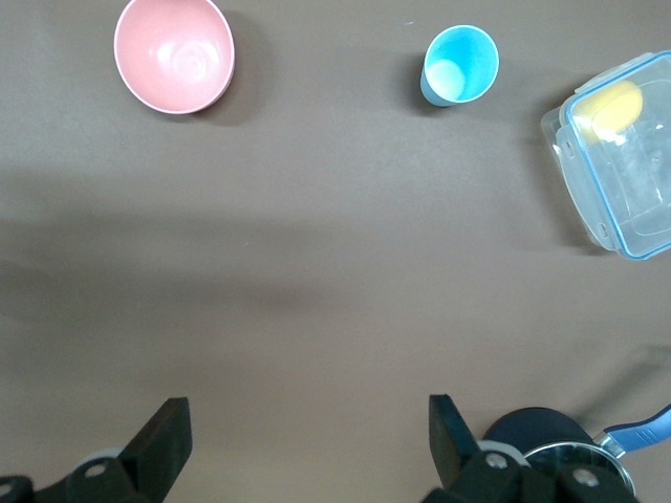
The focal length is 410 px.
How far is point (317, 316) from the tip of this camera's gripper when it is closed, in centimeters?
38.9

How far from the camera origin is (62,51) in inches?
19.62

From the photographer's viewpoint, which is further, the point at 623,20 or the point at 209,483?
the point at 209,483

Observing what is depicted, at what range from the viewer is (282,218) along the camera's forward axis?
0.529m

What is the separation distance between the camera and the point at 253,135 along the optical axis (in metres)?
0.512

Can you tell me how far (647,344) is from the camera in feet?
1.804

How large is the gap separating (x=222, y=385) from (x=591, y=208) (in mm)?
523

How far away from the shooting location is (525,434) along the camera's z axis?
521 millimetres

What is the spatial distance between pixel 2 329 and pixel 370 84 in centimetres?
60.0

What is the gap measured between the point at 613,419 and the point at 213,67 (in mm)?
717

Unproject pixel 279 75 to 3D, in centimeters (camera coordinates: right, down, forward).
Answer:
(-7.2, -21.9, 49.9)

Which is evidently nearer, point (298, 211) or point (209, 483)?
point (298, 211)

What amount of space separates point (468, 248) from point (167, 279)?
403mm

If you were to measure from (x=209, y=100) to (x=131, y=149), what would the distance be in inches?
5.29

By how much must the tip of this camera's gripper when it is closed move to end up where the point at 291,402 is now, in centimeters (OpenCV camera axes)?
(-5.4, 15.3, 41.0)

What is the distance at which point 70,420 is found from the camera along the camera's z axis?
585mm

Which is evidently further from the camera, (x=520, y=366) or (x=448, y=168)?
(x=520, y=366)

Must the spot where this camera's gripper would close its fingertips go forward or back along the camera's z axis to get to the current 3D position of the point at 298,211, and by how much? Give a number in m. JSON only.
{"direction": "forward", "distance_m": 0.363}

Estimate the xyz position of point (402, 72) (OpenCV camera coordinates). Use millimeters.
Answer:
(79, -222, 496)

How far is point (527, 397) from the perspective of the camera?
56.7 cm

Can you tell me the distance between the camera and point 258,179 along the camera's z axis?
0.521 metres

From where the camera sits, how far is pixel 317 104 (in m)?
0.504

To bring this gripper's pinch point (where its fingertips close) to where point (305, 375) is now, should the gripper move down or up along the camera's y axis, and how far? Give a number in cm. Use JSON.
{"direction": "down", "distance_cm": 11.1}

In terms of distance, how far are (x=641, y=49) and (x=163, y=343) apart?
718 millimetres

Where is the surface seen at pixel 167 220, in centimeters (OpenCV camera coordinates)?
(-22.5, -4.3, 53.2)
